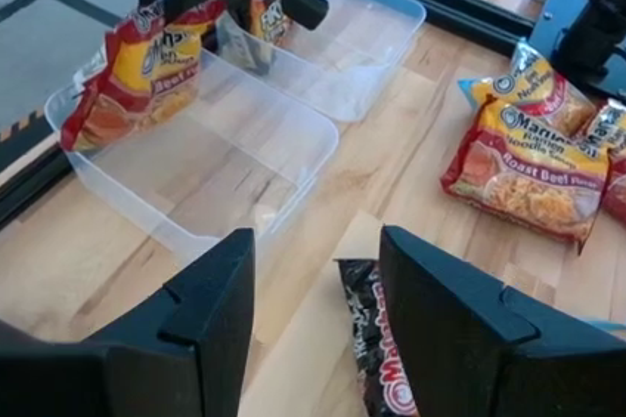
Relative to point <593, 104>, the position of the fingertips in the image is lower.
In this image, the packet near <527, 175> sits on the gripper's right.
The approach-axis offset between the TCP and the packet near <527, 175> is 31.2 centimeters.
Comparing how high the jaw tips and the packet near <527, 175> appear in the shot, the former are lower.
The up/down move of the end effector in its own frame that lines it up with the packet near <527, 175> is 10.2 centimeters down.
